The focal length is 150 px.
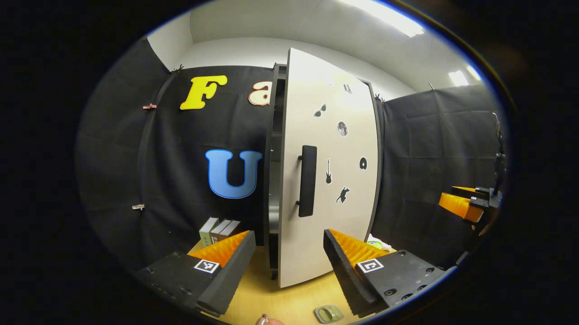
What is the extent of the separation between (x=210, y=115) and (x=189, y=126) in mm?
148

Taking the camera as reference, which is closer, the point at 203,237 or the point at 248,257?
the point at 248,257

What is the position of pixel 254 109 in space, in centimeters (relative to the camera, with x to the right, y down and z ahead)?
(-20.9, -39.3, 82.4)

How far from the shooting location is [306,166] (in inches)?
12.75

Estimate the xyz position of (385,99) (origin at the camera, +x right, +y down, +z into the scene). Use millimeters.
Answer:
(1077, -829, 1176)

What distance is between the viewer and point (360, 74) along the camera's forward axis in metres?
1.056

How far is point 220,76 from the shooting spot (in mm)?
730

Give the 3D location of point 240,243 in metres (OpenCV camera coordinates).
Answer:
(-0.046, 0.085, 0.114)

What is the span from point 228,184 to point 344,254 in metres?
0.779

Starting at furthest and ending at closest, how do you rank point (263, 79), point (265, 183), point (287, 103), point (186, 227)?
point (263, 79) → point (186, 227) → point (265, 183) → point (287, 103)

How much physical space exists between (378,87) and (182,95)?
1.809 meters

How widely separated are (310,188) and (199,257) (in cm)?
28.0

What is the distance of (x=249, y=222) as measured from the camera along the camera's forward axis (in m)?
0.799

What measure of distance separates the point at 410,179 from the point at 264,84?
1.401 m

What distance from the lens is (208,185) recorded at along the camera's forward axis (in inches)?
28.50

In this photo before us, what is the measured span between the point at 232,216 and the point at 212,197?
6.84 inches

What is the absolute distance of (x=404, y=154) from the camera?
940 millimetres

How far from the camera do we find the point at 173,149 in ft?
2.089

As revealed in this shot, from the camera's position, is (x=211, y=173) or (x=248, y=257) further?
(x=211, y=173)

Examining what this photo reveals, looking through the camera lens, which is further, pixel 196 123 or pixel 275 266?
pixel 196 123

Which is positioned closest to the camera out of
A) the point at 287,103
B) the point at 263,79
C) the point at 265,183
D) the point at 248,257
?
the point at 248,257

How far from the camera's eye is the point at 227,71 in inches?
29.40

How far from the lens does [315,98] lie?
354 millimetres
